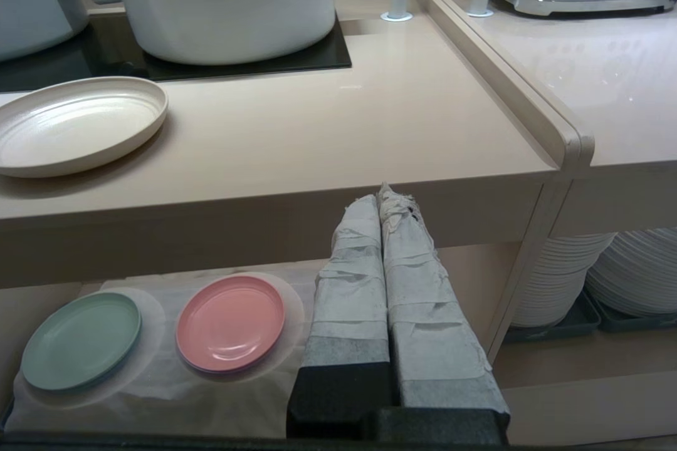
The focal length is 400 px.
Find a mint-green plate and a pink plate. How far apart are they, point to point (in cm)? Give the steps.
Mint-green plate: pixel (83, 341), depth: about 72.1 cm
Pink plate: pixel (229, 322), depth: about 73.0 cm
Gap across the image: about 26.7 cm
Depth gap = 73.0 - 72.1 = 0.9 cm
Straight-line distance = sqrt(gap across the image^2 + depth gap^2) = sqrt(26.7^2 + 0.9^2) = 26.7 cm
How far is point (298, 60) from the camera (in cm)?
57.2
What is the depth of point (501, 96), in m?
0.47
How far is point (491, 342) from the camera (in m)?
0.59
